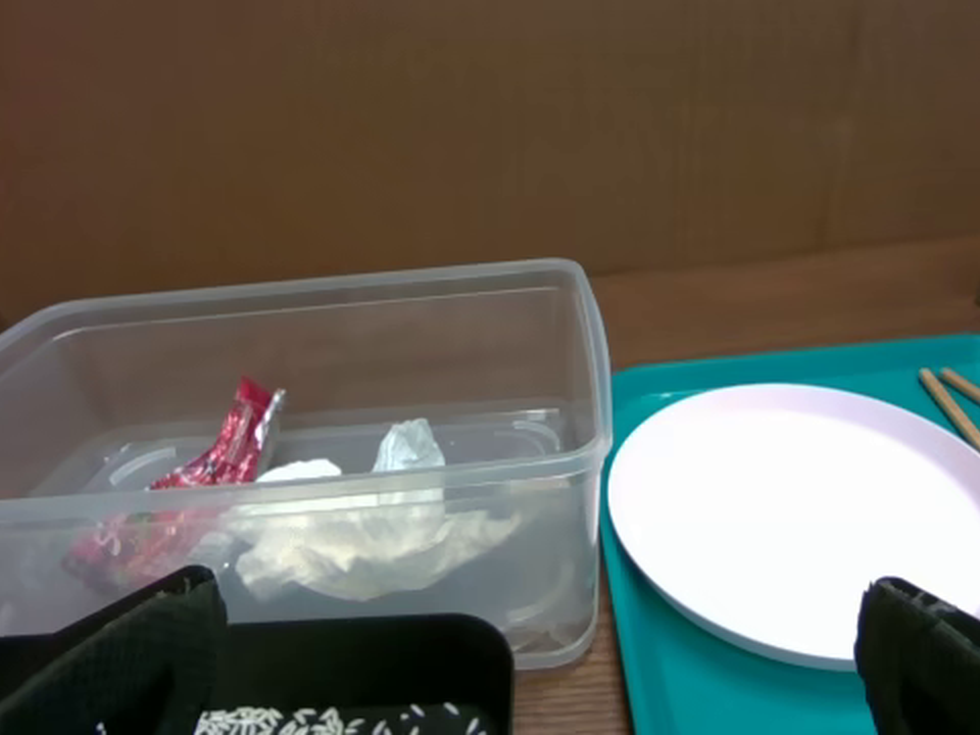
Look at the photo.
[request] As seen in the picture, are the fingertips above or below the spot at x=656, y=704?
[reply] above
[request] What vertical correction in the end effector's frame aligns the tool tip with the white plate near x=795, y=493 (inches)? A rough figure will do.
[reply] 5 inches down
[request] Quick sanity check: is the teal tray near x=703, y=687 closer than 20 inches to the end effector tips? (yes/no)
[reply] yes
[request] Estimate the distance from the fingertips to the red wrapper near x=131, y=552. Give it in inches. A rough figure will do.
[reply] 8 inches
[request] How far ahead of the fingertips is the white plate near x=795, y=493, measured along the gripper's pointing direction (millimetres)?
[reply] 207 millimetres
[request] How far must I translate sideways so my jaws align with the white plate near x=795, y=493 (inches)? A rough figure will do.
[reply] 5 inches right
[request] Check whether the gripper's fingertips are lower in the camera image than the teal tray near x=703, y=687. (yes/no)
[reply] no
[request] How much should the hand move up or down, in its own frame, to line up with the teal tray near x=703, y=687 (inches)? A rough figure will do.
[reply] 6 inches down
